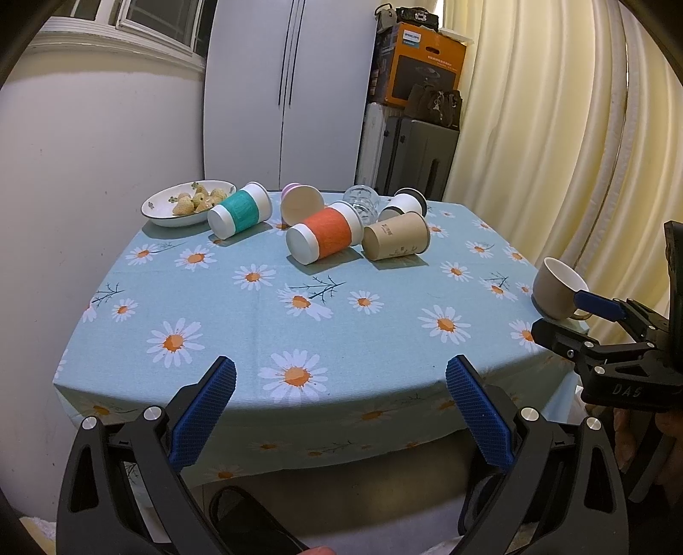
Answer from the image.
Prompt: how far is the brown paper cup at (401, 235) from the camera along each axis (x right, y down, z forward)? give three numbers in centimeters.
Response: (8.5, -7.2, 36.8)

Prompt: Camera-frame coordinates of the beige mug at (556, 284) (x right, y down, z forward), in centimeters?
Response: (32.3, -0.3, 30.4)

